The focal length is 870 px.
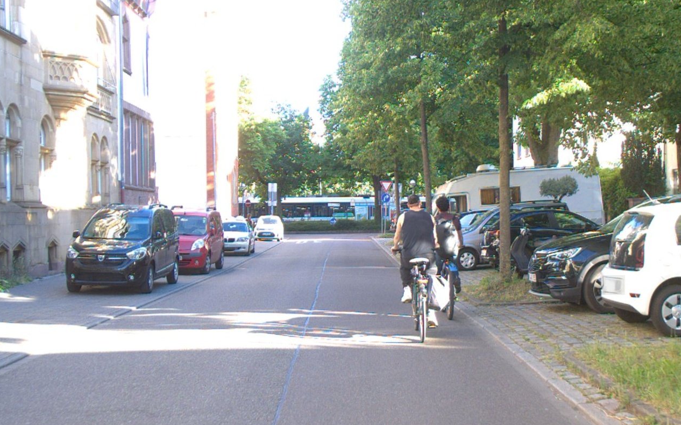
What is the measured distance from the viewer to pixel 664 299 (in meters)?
9.89

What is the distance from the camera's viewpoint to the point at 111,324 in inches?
508

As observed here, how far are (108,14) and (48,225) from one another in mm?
9545

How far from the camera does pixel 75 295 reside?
1760 centimetres

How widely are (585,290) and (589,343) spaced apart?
150 inches

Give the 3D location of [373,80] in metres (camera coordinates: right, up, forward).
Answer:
(1.05, 3.99, 27.53)

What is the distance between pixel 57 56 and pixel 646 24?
14.5 meters

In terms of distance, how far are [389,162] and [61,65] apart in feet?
72.1

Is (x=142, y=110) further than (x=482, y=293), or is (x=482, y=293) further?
(x=142, y=110)

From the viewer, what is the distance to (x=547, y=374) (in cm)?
822

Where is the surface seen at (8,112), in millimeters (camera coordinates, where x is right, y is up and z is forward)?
(-7495, 2162, 19898)

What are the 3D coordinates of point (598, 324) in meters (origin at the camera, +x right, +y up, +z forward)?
(3.36, -1.39, 11.21)

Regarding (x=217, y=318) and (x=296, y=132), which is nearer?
(x=217, y=318)

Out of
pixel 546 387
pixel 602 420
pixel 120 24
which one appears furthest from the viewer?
pixel 120 24

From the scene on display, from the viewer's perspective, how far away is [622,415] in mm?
6514

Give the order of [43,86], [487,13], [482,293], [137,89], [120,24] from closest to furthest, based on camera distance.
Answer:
[482,293]
[487,13]
[43,86]
[120,24]
[137,89]

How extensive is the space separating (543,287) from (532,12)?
4280 mm

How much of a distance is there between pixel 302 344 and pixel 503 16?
261 inches

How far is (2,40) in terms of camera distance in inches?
754

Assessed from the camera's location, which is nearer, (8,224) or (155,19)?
(8,224)

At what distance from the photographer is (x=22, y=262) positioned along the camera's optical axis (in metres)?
20.1

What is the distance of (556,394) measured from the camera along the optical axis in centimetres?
751

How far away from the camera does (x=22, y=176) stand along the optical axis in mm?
20376
